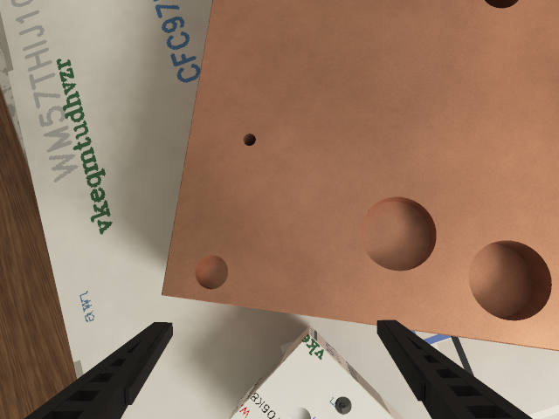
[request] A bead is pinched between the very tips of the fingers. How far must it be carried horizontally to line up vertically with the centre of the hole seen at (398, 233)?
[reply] 0.060 m.
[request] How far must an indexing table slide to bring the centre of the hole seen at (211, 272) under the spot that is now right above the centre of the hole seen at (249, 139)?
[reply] 0.062 m.
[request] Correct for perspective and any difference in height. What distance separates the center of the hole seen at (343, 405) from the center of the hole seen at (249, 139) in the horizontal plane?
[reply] 0.126 m.
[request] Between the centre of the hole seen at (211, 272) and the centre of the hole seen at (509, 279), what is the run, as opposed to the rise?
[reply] 0.124 m.
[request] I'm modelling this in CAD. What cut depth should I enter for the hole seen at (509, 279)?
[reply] 0.015 m.
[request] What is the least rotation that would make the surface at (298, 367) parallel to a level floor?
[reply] 0 degrees.
